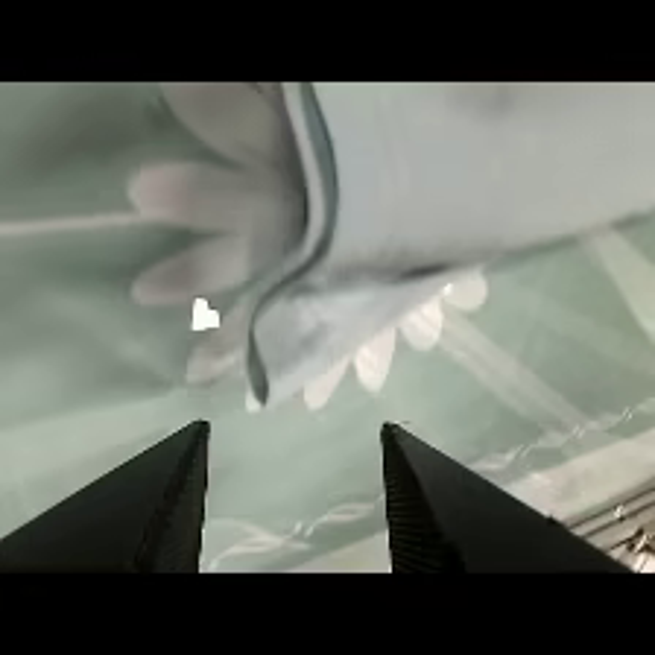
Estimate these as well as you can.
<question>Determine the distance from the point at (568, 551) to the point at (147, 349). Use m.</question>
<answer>0.112 m</answer>
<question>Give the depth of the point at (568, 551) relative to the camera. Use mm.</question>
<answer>76 mm</answer>
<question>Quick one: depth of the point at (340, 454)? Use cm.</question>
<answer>22.7 cm</answer>
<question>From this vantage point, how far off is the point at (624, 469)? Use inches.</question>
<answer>14.5 in</answer>
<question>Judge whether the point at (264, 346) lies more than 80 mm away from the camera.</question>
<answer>yes</answer>
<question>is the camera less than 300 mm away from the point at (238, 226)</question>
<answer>yes</answer>
